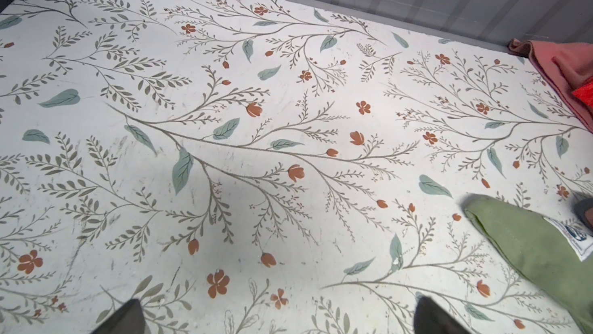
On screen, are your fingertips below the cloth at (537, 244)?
Yep.
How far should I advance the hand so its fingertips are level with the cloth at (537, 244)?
I'd say 10.3 cm.
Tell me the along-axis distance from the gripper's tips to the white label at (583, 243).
I'd say 10.7 cm.
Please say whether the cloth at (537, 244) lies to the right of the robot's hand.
Yep.
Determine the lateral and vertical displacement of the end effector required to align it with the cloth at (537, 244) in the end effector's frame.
Aligning the claw with the cloth at (537, 244) in the tool frame takes 21.3 cm right and 6.9 cm down.
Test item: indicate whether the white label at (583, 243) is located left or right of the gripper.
Easy: right.
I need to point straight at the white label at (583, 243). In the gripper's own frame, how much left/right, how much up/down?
It's 25.6 cm right and 7.2 cm down in the gripper's frame.
